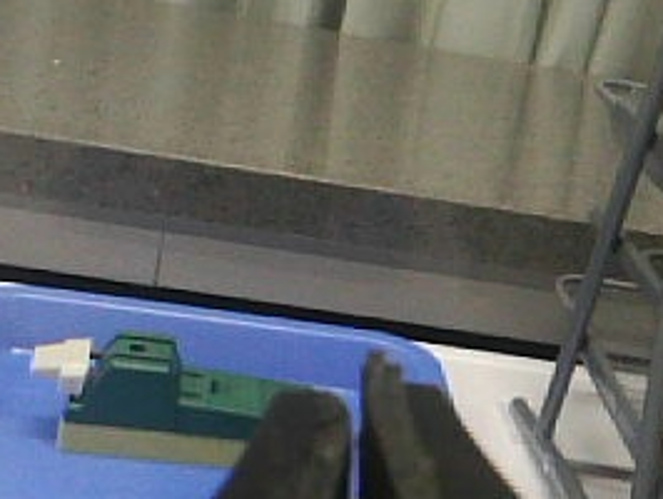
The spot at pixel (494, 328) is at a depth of 78.3 centimetres.
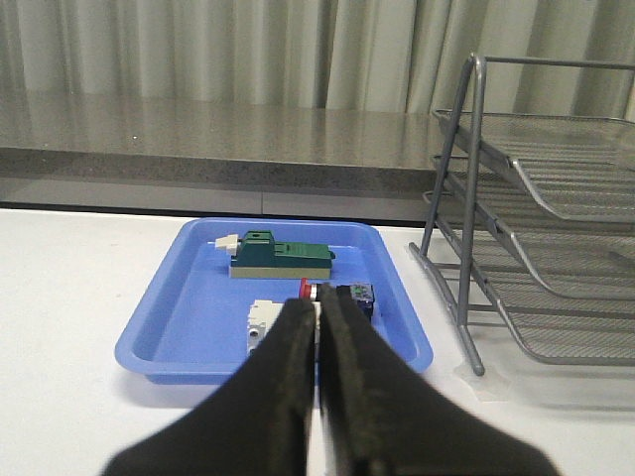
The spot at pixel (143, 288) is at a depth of 54.5 centimetres.
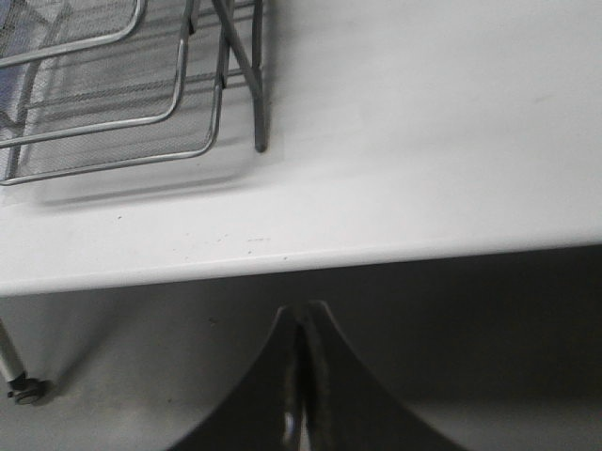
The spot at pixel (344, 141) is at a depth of 41.8 centimetres.
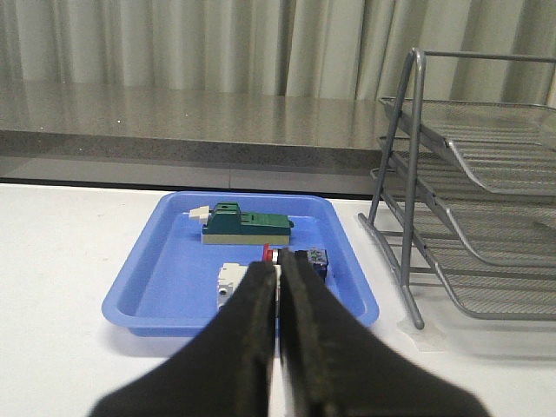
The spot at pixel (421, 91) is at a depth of 45.3 centimetres.
